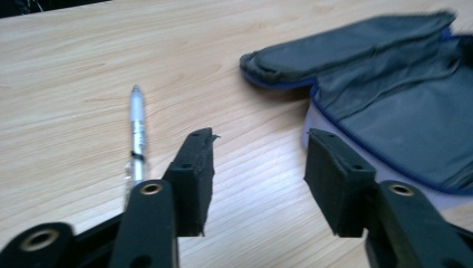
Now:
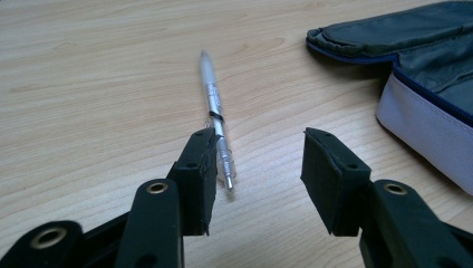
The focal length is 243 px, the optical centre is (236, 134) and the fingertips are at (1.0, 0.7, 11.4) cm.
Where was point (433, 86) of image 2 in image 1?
[357, 104]
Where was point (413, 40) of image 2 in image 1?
[327, 64]
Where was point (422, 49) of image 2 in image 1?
[340, 70]
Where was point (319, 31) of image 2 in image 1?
[253, 55]
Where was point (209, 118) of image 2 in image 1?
[130, 158]
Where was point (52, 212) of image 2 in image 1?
out of view
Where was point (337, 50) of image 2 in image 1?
[261, 77]
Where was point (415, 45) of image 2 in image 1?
[331, 67]
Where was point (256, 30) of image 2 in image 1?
[194, 58]
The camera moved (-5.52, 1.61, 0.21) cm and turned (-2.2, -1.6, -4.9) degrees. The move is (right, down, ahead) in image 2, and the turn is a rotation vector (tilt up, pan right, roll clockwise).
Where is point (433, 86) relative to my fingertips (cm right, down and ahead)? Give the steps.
Match in image 1: (357, 104)
Lens distortion: small
Corrected for the turn = (357, 104) rotated by (2.2, 1.6, 4.9) degrees = (369, 105)
Shift in x = 369 − 433 = -64 px
Pixels from centre = 369 − 236 = 133 px
Depth = (focal length × move right − pixels from centre × move ahead) ÷ shift = (243 × (-5.52) − 133 × 0.21) ÷ (-64) = (-1341.36 − 27.93) ÷ (-64) = -1369.29 ÷ (-64) = 21.4 cm
Right of the camera ≈ 17.5 cm
Down from the camera ≈ -4.3 cm
From the fingertips = (right, down, depth) − fingertips = (17.5, -4.3, 21.4) − (1.0, 0.7, 11.4) = (16.5, -5.0, 10.0) cm
If I closed now, would that point be between the fingertips? no
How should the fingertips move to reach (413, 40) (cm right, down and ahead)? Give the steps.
Match in image 1: (327, 64)
Lens distortion: small
Corrected for the turn = (327, 64) rotated by (2.2, 1.6, 4.9) degrees = (342, 61)
Shift in x = 342 − 413 = -71 px
Pixels from centre = 342 − 236 = 106 px
Depth = (focal length × move right − pixels from centre × move ahead) ÷ shift = (243 × (-5.52) − 106 × 0.21) ÷ (-71) = (-1341.36 − 22.26) ÷ (-71) = -1363.62 ÷ (-71) = 19.2 cm
Right of the camera = (x − centre x) × depth ÷ focal length = (413 − 236) × 19.2 ÷ 243 = 14.0 cm
Down from the camera = (y − centre y) × depth ÷ focal length = (40 − 134) × 19.2 ÷ 243 = -7.4 cm
From the fingertips = (right, down, depth) − fingertips = (14.0, -7.4, 19.2) − (1.0, 0.7, 11.4) = (13.0, -8.1, 7.8) cm
If I closed now, would that point be between the fingertips? no
